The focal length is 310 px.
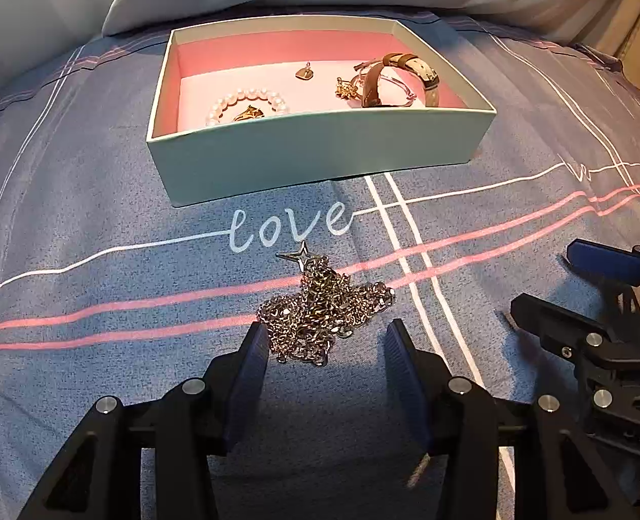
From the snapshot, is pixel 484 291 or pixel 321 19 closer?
pixel 484 291

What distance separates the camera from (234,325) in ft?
0.418

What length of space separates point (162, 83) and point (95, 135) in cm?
10.0

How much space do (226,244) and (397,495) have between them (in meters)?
0.136

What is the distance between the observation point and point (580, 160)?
210 millimetres

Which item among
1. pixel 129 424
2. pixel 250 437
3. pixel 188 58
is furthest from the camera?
pixel 188 58

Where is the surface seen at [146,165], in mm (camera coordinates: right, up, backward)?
(-110, 58, -168)

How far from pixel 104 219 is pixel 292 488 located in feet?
0.547

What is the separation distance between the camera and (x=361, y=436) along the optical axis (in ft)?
0.355

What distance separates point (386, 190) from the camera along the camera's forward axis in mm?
177

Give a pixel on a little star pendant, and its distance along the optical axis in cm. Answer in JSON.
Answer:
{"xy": [299, 256], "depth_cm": 14.9}

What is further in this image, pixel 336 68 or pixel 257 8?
pixel 257 8

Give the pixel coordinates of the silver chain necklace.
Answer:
(324,311)

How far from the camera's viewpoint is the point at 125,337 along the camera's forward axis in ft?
0.385

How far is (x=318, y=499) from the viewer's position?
0.300 feet

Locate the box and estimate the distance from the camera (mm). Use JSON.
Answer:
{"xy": [318, 149], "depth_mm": 152}

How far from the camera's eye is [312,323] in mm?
132

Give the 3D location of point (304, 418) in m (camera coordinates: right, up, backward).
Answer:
(-0.006, -0.062, -0.110)

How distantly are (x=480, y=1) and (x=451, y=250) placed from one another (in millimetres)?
461

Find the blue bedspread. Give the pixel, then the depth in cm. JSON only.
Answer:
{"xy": [75, 210], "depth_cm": 15.0}

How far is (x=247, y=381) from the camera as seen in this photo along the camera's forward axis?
0.295ft
